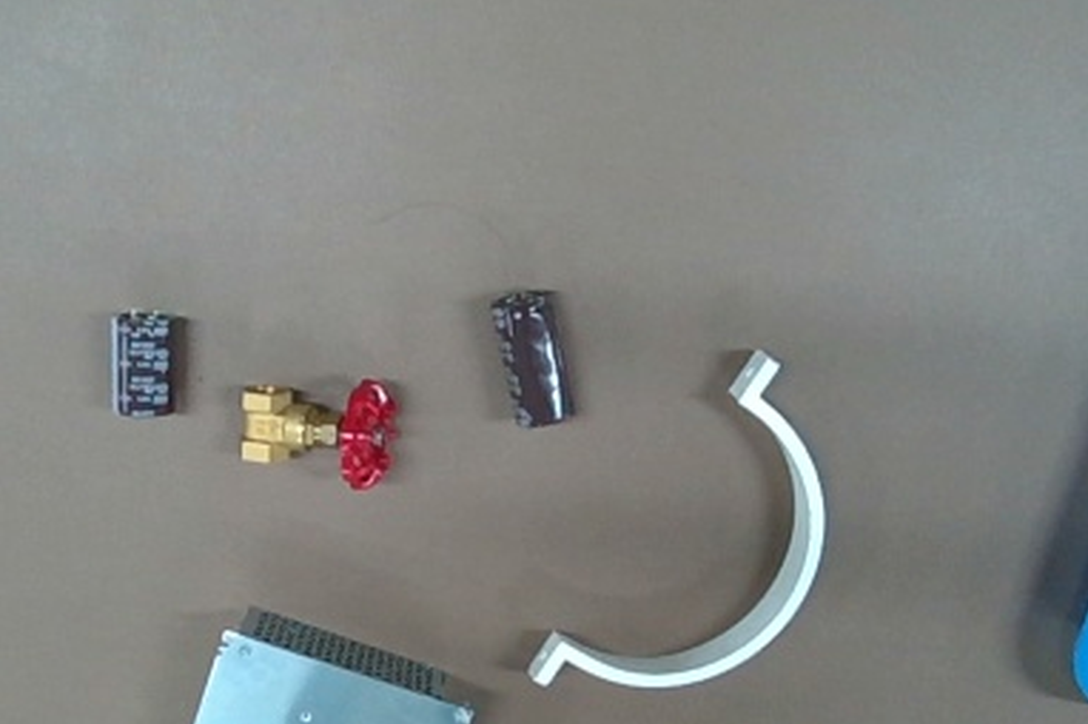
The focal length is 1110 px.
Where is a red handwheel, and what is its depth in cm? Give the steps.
Location: (368, 431)
Edges: (367, 380), (367, 488)
Apparent span = 488 - 380 = 108 px
Physical span ~ 5.0 cm
Depth = focal length * physical span / apparent span = 1110 * 5.0 / 108 = 51.4 cm
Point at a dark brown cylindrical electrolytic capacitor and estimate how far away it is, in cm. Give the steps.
Location: (539, 377)
Edges: (519, 291), (546, 425)
Apparent span = sqrt((546 - 519)**2 + (425 - 291)**2) = 137 px
Physical span ~ 6.4 cm
Depth = focal length * physical span / apparent span = 1110 * 6.4 / 137 = 51.9 cm
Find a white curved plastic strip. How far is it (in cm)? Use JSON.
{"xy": [684, 668], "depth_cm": 56.2}
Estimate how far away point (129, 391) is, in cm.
51.7
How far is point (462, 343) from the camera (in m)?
0.541
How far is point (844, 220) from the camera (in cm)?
52.9
